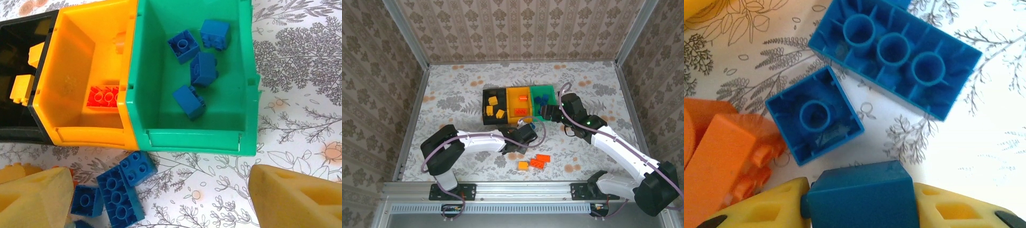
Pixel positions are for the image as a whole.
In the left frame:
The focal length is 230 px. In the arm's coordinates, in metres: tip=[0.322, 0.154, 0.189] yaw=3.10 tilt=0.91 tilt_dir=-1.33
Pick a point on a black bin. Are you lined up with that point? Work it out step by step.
Black bin: at (11, 134)
Spot straight below the gripper: (214, 184)
Gap right in the image ≈ -0.265 m
Gap up in the image ≈ 0.071 m
Image right, in the arm's axes = (cos(yaw), sin(yaw)) = (cos(3.10), sin(3.10)) = (-0.999, 0.042)
Image up, in the arm's axes = (-sin(yaw), cos(yaw)) = (-0.042, -0.999)
Move = gap right × image right + gap up × image up = -0.265 × (-0.999, 0.042) + 0.071 × (-0.042, -0.999) = (0.262, -0.082) m
Target = tip + move = (0.322, 0.154) + (0.262, -0.082) = (0.584, 0.072) m
Distance to move = √(0.262² + (-0.082)²) = 0.275 m
Lined up (within 0.02 m)? 0.275 ≥ 0.02, so no
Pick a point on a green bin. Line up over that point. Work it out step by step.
Green bin: at (156, 67)
Spot straight below the gripper: (214, 184)
Gap right in the image ≈ -0.051 m
Gap up in the image ≈ 0.136 m
Image right, in the arm's axes = (cos(yaw), sin(yaw)) = (cos(3.10), sin(3.10)) = (-0.999, 0.042)
Image up, in the arm's axes = (-sin(yaw), cos(yaw)) = (-0.042, -0.999)
Move = gap right × image right + gap up × image up = -0.051 × (-0.999, 0.042) + 0.136 × (-0.042, -0.999) = (0.045, -0.138) m
Target = tip + move = (0.322, 0.154) + (0.045, -0.138) = (0.367, 0.016) m
Distance to move = √(0.045² + (-0.138)²) = 0.145 m
Already lined up (within 0.02 m)? 0.145 ≥ 0.02, so no
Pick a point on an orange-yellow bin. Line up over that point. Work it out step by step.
Orange-yellow bin: at (86, 38)
Spot straight below the gripper: (214, 184)
Gap right in the image ≈ -0.162 m
Gap up in the image ≈ 0.209 m
Image right, in the arm's axes = (cos(yaw), sin(yaw)) = (cos(3.10), sin(3.10)) = (-0.999, 0.042)
Image up, in the arm's axes = (-sin(yaw), cos(yaw)) = (-0.042, -0.999)
Move = gap right × image right + gap up × image up = -0.162 × (-0.999, 0.042) + 0.209 × (-0.042, -0.999) = (0.153, -0.216) m
Target = tip + move = (0.322, 0.154) + (0.153, -0.216) = (0.475, -0.062) m
Distance to move = √(0.153² + (-0.216)²) = 0.265 m
Already lined up (within 0.02 m)? 0.265 ≥ 0.02, so no
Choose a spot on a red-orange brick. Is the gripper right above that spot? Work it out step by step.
Red-orange brick: at (104, 96)
Spot straight below the gripper: (214, 184)
Gap right in the image ≈ -0.129 m
Gap up in the image ≈ 0.112 m
Image right, in the arm's axes = (cos(yaw), sin(yaw)) = (cos(3.10), sin(3.10)) = (-0.999, 0.042)
Image up, in the arm's axes = (-sin(yaw), cos(yaw)) = (-0.042, -0.999)
Move = gap right × image right + gap up × image up = -0.129 × (-0.999, 0.042) + 0.112 × (-0.042, -0.999) = (0.124, -0.117) m
Target = tip + move = (0.322, 0.154) + (0.124, -0.117) = (0.446, 0.037) m
Distance to move = √(0.124² + (-0.117)²) = 0.170 m
Lined up (within 0.02 m)? 0.170 ≥ 0.02, so no
